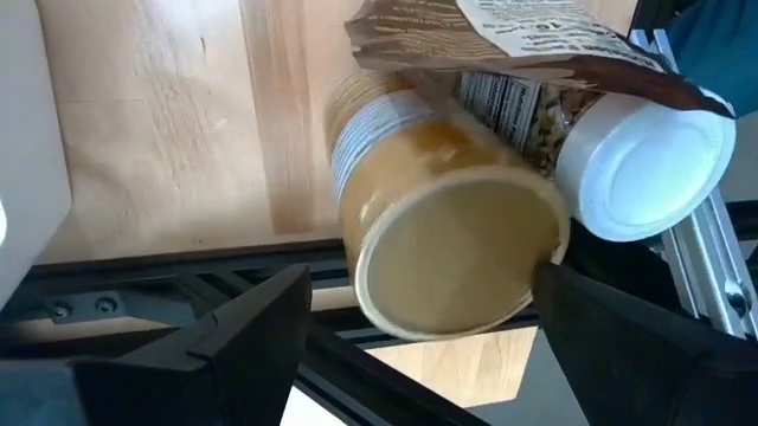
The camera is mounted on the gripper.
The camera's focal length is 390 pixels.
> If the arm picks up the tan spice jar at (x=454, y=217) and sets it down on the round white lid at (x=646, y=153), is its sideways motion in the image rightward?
yes
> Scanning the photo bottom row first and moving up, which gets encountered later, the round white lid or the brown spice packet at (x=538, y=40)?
the brown spice packet
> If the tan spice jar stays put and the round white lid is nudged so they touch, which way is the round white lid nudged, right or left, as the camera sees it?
left
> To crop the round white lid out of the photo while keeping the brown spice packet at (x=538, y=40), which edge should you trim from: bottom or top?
bottom
